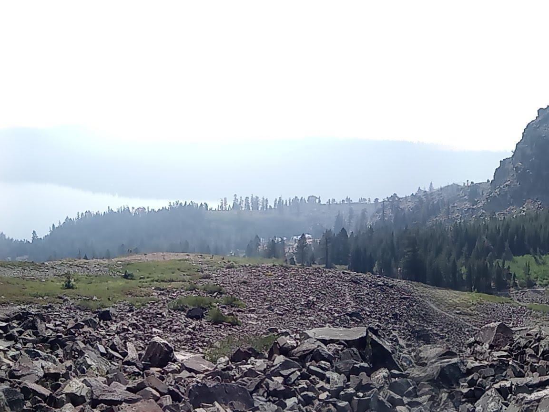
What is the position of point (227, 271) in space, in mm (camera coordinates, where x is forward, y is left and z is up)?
(60344, 5335, -7203)

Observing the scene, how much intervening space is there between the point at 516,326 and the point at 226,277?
25600 mm

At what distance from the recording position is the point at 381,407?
15.2 m

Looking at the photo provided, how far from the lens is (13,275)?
49195 millimetres

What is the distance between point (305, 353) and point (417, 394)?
12.9ft

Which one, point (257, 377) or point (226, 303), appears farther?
point (226, 303)

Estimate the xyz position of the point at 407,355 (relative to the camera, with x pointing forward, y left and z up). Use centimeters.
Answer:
(2097, -476, -546)

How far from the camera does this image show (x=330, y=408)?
49.9 ft

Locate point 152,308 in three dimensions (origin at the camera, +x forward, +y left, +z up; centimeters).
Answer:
(3238, 739, -614)

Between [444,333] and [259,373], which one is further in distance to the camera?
[444,333]

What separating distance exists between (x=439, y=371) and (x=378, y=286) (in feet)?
117

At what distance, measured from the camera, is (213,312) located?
31.8 m

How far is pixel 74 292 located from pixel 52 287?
346 cm

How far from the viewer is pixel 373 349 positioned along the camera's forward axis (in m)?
19.9

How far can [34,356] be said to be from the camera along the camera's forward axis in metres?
16.4

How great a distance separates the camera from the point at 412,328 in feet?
129

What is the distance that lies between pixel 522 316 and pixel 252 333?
32837 mm

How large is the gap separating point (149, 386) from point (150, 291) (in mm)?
27815

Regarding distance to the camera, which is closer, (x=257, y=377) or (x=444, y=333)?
(x=257, y=377)

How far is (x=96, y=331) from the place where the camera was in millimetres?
22198

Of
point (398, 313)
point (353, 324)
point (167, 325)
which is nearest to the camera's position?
point (167, 325)

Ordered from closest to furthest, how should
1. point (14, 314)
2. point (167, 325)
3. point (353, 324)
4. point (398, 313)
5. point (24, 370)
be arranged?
1. point (24, 370)
2. point (14, 314)
3. point (167, 325)
4. point (353, 324)
5. point (398, 313)

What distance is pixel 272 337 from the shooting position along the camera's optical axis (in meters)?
24.0
